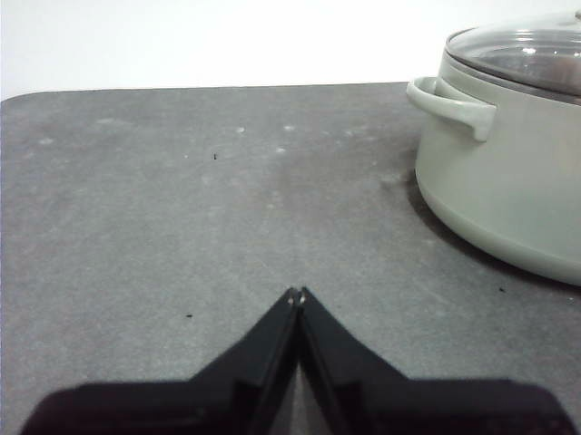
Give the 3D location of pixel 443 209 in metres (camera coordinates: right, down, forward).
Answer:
(0.117, -0.007, 0.332)

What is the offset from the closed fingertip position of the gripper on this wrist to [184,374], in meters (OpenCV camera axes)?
(-0.064, 0.063, 0.104)

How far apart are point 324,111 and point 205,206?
0.973ft

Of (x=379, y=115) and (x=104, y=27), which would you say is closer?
(x=379, y=115)

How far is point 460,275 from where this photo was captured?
0.31m

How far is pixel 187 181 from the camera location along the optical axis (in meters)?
0.43

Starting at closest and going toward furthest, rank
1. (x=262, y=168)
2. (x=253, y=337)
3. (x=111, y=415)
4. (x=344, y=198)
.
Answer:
(x=111, y=415), (x=253, y=337), (x=344, y=198), (x=262, y=168)

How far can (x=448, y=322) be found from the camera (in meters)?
0.27

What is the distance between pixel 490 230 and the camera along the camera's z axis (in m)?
0.29

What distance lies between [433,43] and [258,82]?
12.10 inches

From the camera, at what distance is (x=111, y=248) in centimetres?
33.3

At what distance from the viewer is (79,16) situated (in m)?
0.63

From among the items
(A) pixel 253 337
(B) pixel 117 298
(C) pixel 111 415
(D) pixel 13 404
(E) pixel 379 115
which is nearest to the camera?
(C) pixel 111 415

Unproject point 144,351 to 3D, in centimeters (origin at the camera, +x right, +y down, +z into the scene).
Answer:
(-9.2, 8.1, 25.1)

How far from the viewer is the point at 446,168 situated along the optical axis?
31.8 centimetres

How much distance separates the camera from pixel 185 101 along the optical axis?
642 millimetres

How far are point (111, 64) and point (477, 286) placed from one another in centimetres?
64.7

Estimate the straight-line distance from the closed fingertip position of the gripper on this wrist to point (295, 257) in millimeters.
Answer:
193

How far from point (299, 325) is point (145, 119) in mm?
542

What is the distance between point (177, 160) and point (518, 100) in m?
0.35

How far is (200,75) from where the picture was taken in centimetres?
69.9

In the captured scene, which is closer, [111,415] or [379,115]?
[111,415]

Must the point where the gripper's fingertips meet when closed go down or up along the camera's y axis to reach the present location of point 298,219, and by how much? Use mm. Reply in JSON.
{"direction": "up", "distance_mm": 25}

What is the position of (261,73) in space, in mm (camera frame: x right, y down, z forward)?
(-61, -248, 708)

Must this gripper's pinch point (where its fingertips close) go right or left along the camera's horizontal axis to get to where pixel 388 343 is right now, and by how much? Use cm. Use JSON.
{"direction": "right", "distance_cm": 5.6}

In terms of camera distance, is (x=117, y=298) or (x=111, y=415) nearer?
(x=111, y=415)

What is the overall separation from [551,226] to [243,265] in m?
0.21
